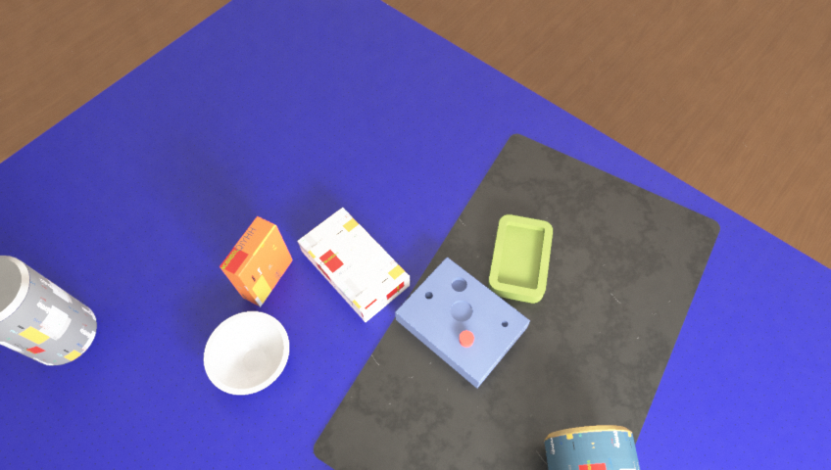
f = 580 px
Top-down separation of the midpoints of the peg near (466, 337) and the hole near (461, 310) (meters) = 0.030
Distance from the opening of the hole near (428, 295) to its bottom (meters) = 0.013
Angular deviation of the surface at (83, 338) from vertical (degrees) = 0
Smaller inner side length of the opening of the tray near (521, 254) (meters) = 0.041
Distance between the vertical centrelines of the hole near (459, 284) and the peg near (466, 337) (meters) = 0.058
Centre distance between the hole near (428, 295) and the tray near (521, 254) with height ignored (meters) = 0.109
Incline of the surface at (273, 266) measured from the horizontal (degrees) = 90
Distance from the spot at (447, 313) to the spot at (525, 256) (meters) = 0.111
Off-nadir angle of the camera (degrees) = 28
